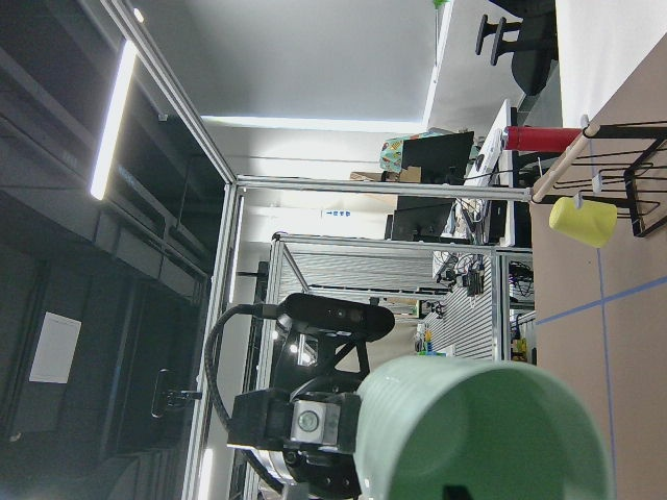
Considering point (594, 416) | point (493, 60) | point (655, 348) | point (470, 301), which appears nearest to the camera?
point (655, 348)

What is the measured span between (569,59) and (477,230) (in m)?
0.988

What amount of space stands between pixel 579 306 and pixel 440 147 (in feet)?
4.173

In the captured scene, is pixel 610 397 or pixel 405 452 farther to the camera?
pixel 610 397

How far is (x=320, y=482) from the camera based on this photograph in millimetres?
296

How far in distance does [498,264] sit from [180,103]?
1.448 meters

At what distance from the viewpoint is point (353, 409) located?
0.724ft

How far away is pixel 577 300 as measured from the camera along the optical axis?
1087 mm

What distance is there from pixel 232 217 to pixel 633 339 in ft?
3.653

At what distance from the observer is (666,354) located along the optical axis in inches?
29.63

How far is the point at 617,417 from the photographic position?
0.889m

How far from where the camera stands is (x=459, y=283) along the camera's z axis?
8.812 ft

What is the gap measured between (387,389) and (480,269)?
207.0 cm

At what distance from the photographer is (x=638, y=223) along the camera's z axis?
2.744ft

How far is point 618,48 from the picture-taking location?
3.772ft

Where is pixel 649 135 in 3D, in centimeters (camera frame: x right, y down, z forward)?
(43.6, -15.5, 66.0)

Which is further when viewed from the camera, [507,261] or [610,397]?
[507,261]

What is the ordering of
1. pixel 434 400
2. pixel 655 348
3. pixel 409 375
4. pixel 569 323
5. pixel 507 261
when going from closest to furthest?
pixel 434 400, pixel 409 375, pixel 655 348, pixel 569 323, pixel 507 261

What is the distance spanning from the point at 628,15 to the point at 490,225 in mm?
1094

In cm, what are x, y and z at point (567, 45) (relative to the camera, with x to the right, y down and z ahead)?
(71.0, -61.8, 145.8)

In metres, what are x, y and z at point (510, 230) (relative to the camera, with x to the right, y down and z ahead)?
(0.740, -0.074, 2.020)

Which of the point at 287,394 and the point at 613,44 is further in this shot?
the point at 613,44

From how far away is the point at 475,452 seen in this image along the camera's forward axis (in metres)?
0.237
